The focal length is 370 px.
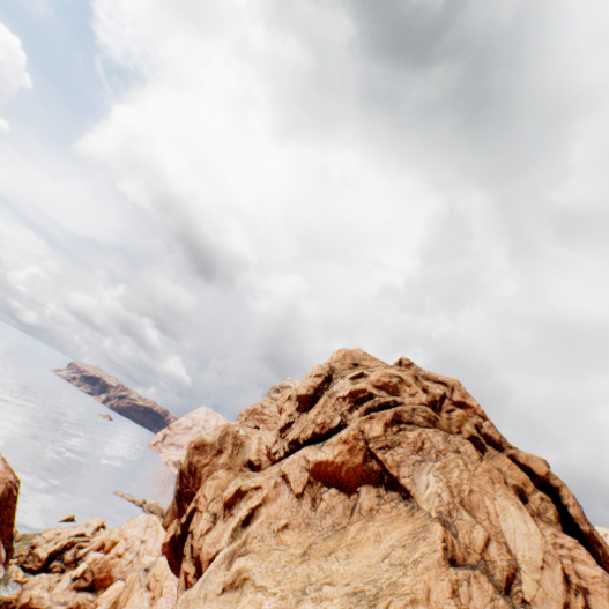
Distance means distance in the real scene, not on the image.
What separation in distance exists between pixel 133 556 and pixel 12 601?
1341 centimetres

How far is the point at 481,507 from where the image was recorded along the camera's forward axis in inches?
923

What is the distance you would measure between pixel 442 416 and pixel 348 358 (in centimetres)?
917

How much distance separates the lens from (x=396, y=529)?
2125 cm

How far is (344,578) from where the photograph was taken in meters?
19.0

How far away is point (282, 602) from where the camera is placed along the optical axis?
17893 mm

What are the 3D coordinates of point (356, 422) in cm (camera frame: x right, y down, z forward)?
(354, 832, 2576)

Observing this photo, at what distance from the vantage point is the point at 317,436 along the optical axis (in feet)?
87.7

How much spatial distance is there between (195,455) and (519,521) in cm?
3083

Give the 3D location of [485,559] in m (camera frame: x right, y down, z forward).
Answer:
(9.93, 14.19, 20.97)

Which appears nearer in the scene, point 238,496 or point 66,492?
point 238,496

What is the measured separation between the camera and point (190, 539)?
25.4m

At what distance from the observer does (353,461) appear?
2436 cm

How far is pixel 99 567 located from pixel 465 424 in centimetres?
4409

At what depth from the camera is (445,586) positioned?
1869 centimetres

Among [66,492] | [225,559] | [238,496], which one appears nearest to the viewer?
[225,559]

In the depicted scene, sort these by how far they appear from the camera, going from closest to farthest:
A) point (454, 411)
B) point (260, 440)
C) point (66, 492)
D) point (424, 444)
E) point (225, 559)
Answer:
point (225, 559)
point (424, 444)
point (454, 411)
point (260, 440)
point (66, 492)

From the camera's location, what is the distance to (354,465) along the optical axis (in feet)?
79.9

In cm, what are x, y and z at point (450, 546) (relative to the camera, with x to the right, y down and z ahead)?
(785, 1323, 2058)

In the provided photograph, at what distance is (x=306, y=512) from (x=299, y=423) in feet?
22.9

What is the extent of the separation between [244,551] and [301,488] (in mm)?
4872

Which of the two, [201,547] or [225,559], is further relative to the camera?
[201,547]

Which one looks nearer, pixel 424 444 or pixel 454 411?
pixel 424 444
